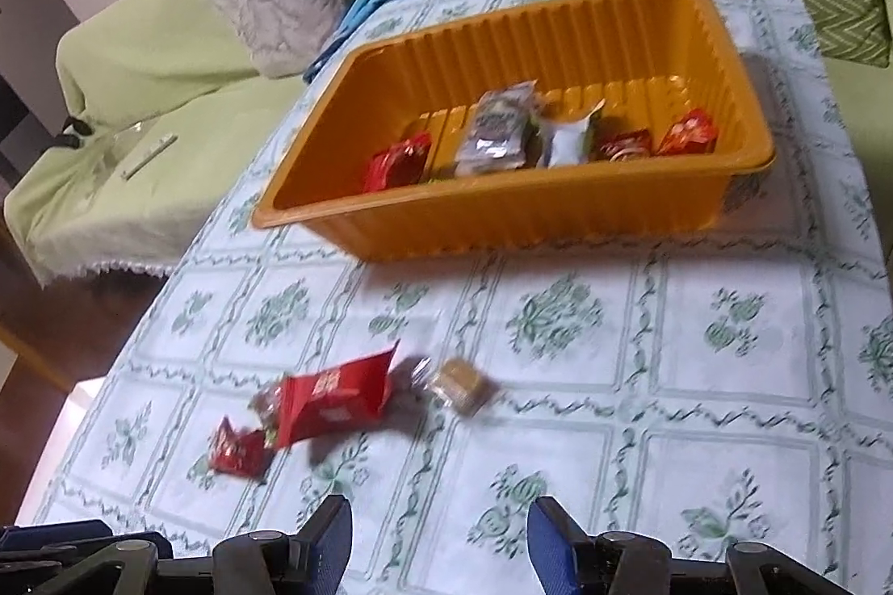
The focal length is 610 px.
<question>Want the orange plastic tray at pixel (649, 49) farther from the image centre? Push it from which side, left or right?</question>
<answer>left</answer>
<question>Which would hide a smaller part of the camera image when carried close to the lens, the larger red packet at pixel (349, 395) or the orange plastic tray at pixel (649, 49)?</question>
<answer>the larger red packet</answer>
